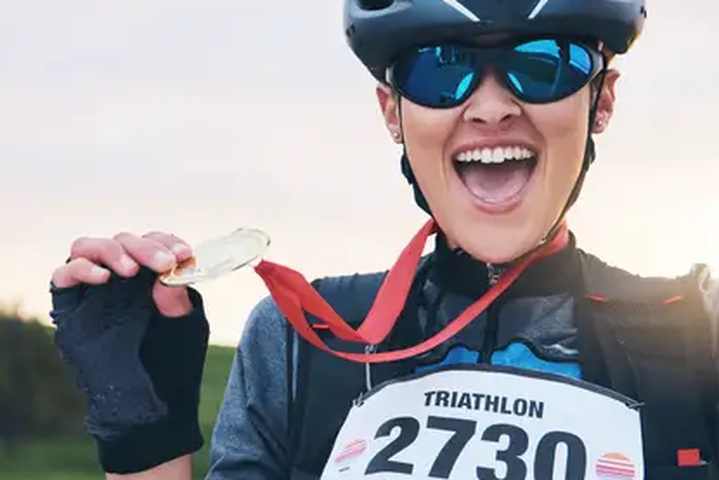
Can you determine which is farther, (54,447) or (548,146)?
(54,447)

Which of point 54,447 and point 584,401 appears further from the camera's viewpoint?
point 54,447

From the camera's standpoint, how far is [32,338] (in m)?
13.6

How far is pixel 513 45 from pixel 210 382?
51.9 feet

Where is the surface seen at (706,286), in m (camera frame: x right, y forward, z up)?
(0.45, 2.29, -0.06)

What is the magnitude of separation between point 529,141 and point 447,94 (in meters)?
0.12

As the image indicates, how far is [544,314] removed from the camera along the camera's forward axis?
230 cm

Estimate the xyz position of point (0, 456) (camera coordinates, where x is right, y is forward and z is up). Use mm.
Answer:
(-2820, 13375, -1703)

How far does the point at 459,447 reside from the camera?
7.06ft

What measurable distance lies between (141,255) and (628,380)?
2.10ft

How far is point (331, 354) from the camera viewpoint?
2290 mm

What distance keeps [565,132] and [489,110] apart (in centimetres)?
11

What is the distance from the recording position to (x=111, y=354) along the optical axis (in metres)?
2.11

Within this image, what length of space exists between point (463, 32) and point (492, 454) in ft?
1.81

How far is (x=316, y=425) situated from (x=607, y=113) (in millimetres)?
609

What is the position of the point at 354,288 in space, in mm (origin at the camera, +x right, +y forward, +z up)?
(-8, 2396, -68)

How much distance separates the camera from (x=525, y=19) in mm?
2260

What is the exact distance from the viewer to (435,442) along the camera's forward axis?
7.08 feet

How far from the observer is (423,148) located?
2.30 meters

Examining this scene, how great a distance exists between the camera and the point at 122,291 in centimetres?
212

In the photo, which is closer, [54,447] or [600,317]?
[600,317]
